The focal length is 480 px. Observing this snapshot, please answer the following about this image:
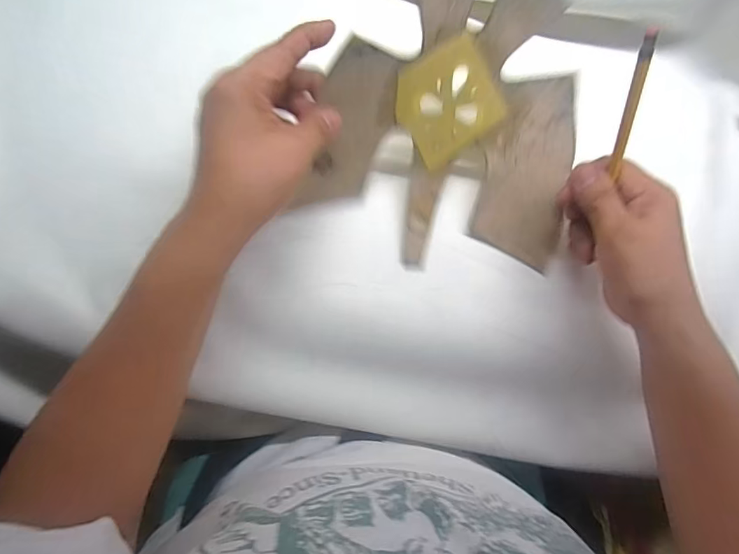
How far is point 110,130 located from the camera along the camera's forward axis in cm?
37.8

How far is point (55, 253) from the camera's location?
0.35m

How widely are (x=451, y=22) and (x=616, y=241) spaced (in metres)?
0.17

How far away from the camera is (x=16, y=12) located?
0.36 m

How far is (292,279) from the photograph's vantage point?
0.36 meters

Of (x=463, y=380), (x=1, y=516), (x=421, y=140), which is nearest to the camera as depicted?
(x=1, y=516)

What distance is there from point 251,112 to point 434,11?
134mm

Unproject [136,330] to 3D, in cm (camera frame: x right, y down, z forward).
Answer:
(-12.6, 2.9, 25.9)

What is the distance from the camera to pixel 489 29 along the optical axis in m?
0.32

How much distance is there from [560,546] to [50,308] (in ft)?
1.19

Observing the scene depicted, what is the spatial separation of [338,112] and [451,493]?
0.26 m

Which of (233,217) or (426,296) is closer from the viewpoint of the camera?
(233,217)

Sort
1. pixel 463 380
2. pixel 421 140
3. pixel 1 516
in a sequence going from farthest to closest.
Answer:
pixel 463 380 → pixel 421 140 → pixel 1 516

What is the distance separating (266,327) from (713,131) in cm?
40.7

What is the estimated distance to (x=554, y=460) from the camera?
403 mm

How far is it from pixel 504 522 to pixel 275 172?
243mm

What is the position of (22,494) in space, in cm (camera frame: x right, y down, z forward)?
(-18.8, 11.8, 25.9)

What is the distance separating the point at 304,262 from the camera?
0.36 metres

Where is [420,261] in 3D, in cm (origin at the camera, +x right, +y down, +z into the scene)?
(4.1, -1.2, 37.9)

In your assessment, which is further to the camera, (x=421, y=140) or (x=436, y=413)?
(x=436, y=413)

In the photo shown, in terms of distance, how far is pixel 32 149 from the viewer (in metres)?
0.36

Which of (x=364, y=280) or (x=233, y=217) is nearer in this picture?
(x=233, y=217)

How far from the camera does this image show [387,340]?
14.93 inches
